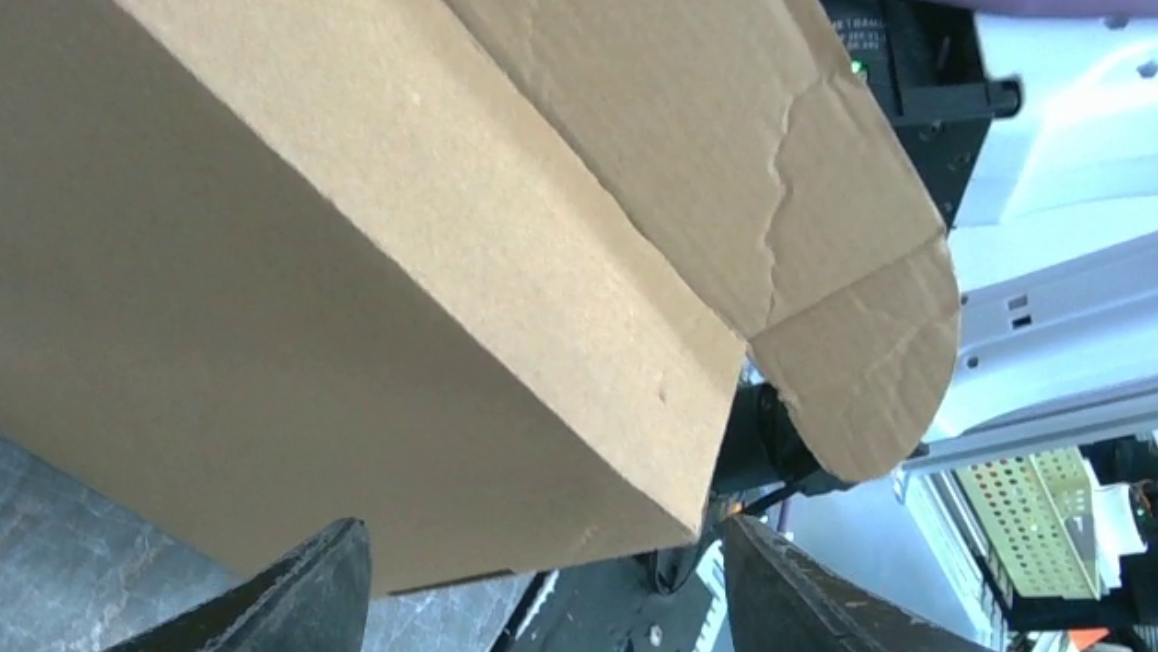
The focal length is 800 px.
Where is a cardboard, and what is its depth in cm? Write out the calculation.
Pixel: (694, 87)
Edge pixels: (650, 240), (853, 75)
Apparent size = √((853 - 650)² + (240 - 75)²) = 262 px
Real size ≈ 5.7 cm
Depth = focal length × real size / apparent size = 800 × 5.7 / 262 = 17.4 cm
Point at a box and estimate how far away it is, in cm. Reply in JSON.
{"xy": [207, 225], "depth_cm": 14.6}
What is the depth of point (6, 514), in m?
0.241
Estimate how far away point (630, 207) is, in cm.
19.3
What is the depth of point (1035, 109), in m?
0.224
